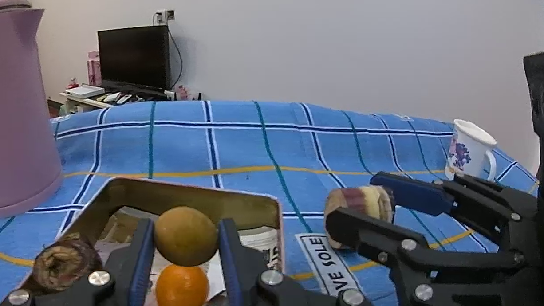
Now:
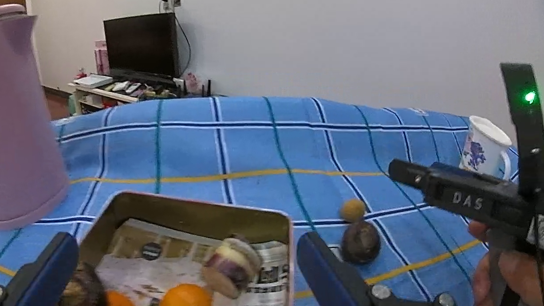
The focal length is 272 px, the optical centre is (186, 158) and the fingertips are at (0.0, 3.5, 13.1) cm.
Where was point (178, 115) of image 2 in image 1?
[171, 115]
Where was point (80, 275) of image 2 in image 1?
[76, 243]
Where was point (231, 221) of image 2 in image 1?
[223, 206]
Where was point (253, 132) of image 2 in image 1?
[242, 132]
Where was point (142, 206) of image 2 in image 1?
[135, 195]
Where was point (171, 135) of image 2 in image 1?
[163, 133]
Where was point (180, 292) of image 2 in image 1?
[175, 270]
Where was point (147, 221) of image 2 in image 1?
[140, 209]
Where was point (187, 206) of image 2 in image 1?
[180, 192]
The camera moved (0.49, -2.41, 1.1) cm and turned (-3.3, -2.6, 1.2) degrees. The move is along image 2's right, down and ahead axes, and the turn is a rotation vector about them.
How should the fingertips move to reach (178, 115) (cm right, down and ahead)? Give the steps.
Match in image 1: (171, 115)
Lens distortion: small
Corrected for the turn = (171, 115) rotated by (3.3, 2.6, -1.2) degrees = (182, 99)
Parallax in y = 99 − 115 = -16 px
Pixels from centre = 99 − 158 = -59 px
Depth = (focal length × move down − pixels from centre × move ahead) ÷ parallax = (272 × (-2.41) − (-59) × 1.1) ÷ (-16) = (-655.52 − (-64.9)) ÷ (-16) = -590.62 ÷ (-16) = 36.9 cm
Right of the camera ≈ -1.1 cm
Down from the camera ≈ -6.0 cm
Offset = (right, down, depth) − fingertips = (-1.1, -6.0, 36.9) − (0.0, 3.5, 13.1) = (-1.1, -9.5, 23.8) cm
Would the fingertips close on that exact spot? no
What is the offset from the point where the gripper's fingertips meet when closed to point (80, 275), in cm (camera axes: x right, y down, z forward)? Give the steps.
Match in image 1: (76, 243)
Lens distortion: too large to triangulate
Estimated depth ≈ 13.5 cm
Right of the camera ≈ -6.0 cm
Down from the camera ≈ 6.6 cm
Offset = (right, down, depth) − fingertips = (-6.0, 6.6, 13.5) − (0.0, 3.5, 13.1) = (-6.0, 3.1, 0.4) cm
Would the fingertips close on that exact spot? no
